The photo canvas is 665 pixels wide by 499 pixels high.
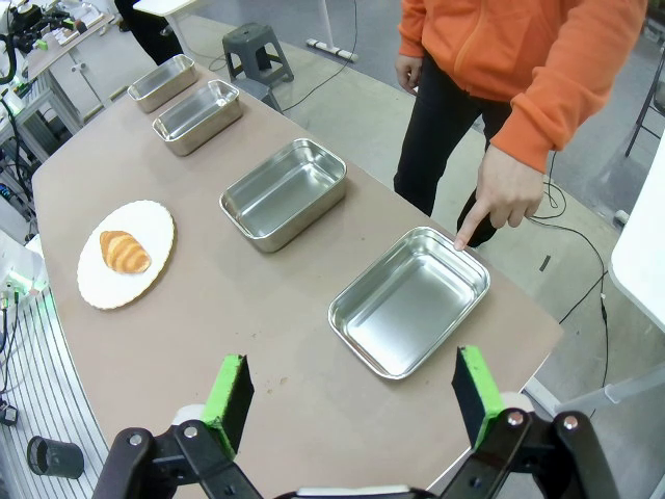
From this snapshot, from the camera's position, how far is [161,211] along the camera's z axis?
2.060 ft

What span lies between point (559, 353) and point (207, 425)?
4.581 ft

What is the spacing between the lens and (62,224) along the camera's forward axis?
70.2 cm

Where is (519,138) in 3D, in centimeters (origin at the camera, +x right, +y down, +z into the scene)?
(22.1, -14.0, 39.3)

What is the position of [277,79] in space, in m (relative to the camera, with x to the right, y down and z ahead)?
(-0.365, -1.175, 2.287)

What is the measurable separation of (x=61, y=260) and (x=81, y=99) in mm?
2855

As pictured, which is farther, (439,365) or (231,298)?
(231,298)

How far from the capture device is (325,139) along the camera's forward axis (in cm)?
195.8

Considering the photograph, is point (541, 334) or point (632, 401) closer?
point (541, 334)

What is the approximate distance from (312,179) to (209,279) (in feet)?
0.77

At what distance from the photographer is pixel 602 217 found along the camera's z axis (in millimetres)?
1395

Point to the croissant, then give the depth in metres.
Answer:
(125, 252), 0.566 metres

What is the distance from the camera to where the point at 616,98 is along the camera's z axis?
5.712 ft

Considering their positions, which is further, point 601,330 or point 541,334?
point 601,330

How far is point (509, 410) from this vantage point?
9.2 cm

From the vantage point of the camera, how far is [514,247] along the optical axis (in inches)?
55.61

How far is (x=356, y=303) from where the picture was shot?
1.556 feet

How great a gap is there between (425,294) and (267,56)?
88.20 inches
